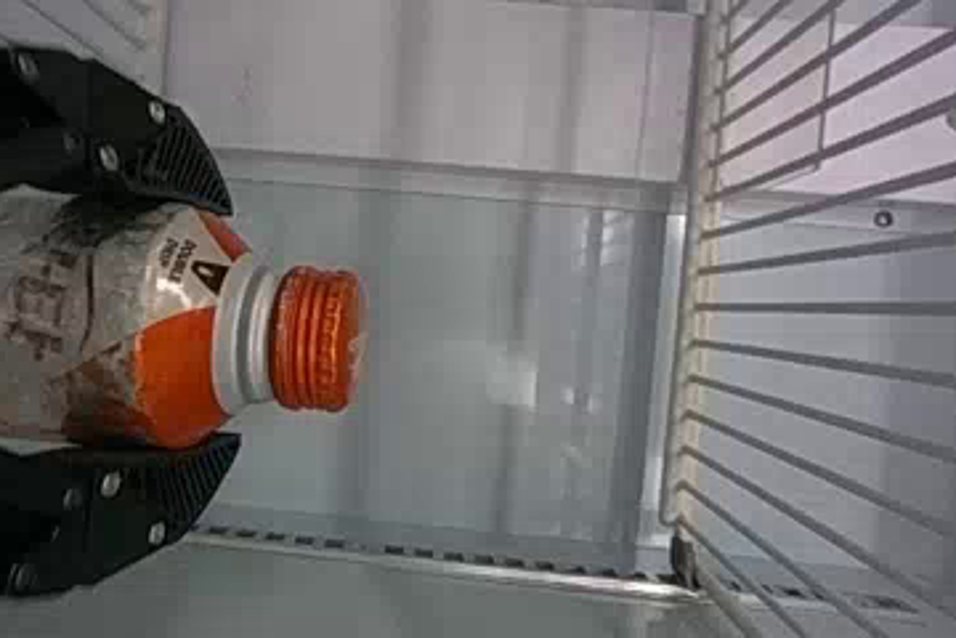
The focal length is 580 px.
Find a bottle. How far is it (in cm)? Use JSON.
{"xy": [240, 333], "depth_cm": 14.0}
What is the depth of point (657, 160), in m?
0.283
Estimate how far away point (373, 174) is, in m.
0.299
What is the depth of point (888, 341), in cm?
30.0
